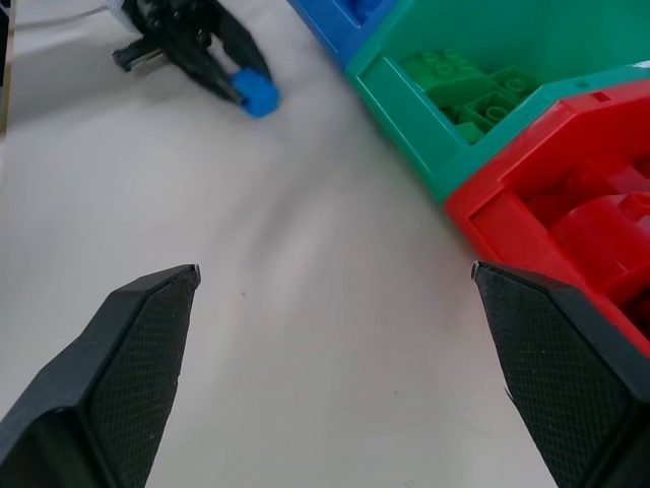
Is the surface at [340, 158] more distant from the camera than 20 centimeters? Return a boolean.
True
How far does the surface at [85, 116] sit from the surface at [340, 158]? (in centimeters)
18.6
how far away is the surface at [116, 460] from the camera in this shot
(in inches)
2.4
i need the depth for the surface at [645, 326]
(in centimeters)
15.0
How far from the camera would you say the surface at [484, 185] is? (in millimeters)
161
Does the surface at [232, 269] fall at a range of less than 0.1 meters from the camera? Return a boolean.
False
